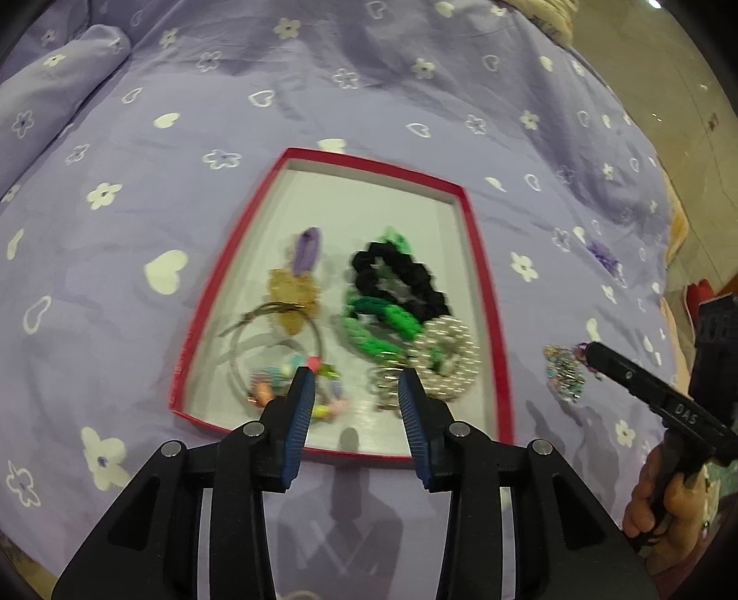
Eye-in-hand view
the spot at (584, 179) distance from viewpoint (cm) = 43.7
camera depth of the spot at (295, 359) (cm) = 18.4
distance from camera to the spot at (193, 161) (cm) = 24.9
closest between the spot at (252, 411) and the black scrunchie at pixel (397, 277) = spot at (252, 411)
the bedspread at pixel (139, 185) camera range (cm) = 21.4
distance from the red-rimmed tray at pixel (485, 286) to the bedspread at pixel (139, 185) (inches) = 14.0
